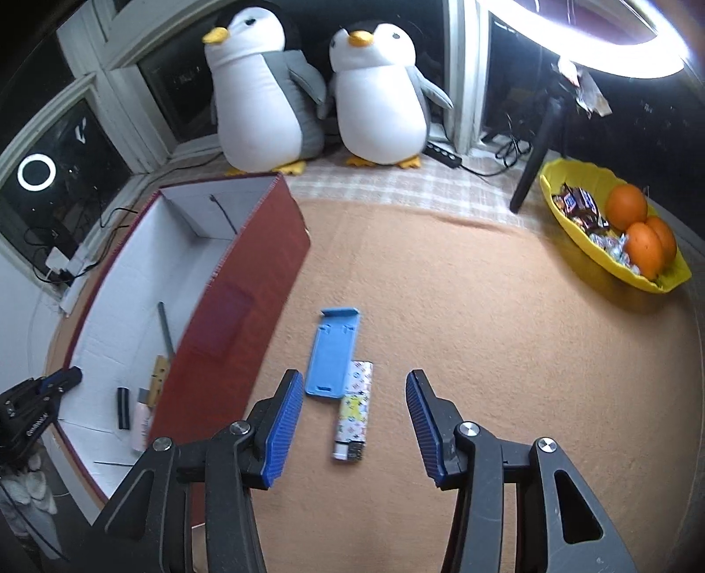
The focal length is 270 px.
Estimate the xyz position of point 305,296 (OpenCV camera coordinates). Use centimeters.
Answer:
(-4.7, -0.9, 26.5)

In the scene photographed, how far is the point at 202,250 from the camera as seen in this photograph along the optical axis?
31.9 centimetres

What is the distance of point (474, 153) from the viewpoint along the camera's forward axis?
0.35 m

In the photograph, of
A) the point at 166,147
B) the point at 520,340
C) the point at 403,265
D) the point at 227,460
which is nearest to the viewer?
the point at 227,460

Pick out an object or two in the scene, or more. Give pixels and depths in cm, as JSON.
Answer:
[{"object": "blue stand", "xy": [333, 353], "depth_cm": 22.6}, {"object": "yellow tray", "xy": [573, 247], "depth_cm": 24.9}, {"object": "red box", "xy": [247, 282], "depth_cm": 19.5}, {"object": "patterned lighter", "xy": [353, 412], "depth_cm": 20.0}]

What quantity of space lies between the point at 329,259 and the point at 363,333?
0.295ft

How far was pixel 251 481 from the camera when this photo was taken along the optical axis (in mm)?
61

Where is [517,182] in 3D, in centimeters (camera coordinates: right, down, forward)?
(23.3, -17.6, 30.7)

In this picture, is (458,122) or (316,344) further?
(458,122)

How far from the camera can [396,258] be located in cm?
27.1

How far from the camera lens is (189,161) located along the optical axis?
477mm

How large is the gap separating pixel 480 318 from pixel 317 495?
208 mm

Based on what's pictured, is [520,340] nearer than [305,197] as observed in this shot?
Yes

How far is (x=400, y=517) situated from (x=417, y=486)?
3.0 cm

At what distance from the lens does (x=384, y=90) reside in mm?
243

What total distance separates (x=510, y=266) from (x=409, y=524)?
0.26 meters

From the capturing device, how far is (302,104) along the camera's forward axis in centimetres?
29.5

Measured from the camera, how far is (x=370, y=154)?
324 mm
